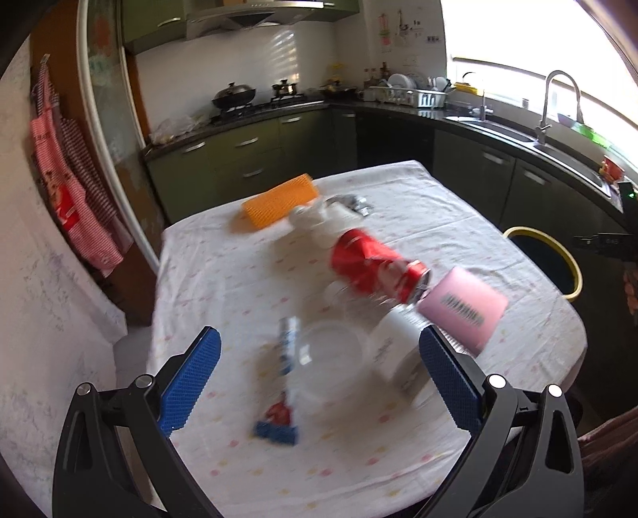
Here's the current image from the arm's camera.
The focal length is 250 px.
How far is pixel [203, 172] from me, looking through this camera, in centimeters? roughly 139.6 centimeters
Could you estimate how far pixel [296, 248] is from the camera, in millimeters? roughly 394 millimeters
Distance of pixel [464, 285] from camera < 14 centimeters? no
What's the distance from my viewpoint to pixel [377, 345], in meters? roughly 0.198 meters
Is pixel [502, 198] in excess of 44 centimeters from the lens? yes
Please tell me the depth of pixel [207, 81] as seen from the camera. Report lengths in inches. roughly 55.2 inches
